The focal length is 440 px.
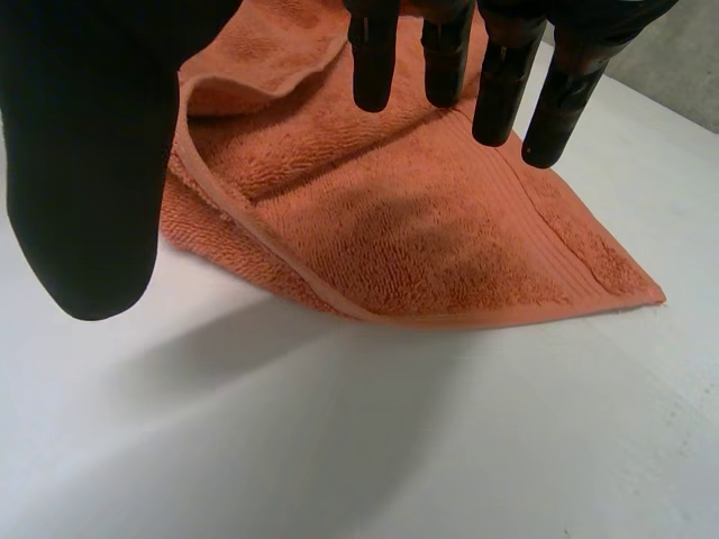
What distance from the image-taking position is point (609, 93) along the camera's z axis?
55.1cm

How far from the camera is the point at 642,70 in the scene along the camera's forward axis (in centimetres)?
60.9

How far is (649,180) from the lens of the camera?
37.5 cm

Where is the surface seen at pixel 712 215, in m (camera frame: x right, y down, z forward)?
(0.292, -0.042, 0.358)

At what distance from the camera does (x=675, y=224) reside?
32.7 cm

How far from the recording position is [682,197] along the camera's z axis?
1.210 feet

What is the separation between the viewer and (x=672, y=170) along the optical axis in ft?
1.34

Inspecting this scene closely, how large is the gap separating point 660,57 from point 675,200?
0.36 metres

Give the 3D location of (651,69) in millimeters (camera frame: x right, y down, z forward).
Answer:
(405, -270, 601)

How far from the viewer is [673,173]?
1.327 feet

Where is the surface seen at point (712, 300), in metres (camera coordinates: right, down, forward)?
(0.216, 0.021, 0.264)

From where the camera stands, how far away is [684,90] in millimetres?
583

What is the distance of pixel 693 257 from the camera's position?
29.7cm
